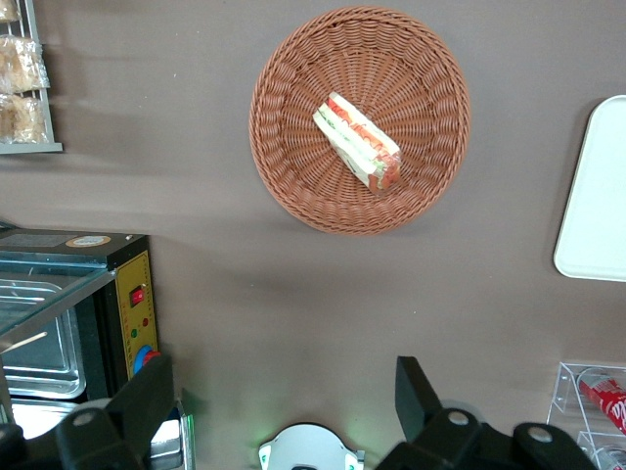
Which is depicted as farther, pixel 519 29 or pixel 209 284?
pixel 209 284

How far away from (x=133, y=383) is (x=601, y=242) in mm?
670

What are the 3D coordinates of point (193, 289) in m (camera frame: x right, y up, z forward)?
(-0.210, -0.084, 0.650)

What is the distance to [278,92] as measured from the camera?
528 mm

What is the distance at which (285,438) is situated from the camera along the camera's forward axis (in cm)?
68.5

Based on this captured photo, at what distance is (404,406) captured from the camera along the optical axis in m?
0.133

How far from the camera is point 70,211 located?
2.057 ft

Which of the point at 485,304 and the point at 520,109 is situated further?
the point at 485,304

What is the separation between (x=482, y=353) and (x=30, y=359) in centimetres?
73.0

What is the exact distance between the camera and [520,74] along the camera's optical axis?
52.0 cm

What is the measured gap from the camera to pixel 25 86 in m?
0.545

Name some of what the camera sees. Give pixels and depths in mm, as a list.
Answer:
- sandwich (357, 142): 467 mm
- tray (597, 196): 555 mm
- basket (294, 147): 563 mm

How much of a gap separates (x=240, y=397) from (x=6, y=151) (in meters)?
0.541

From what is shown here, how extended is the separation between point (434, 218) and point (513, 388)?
340 mm

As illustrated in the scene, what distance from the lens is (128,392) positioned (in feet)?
0.392

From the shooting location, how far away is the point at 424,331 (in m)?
0.640

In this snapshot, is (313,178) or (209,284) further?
(209,284)

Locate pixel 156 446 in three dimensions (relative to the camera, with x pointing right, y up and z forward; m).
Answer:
(-0.281, -0.362, 0.664)
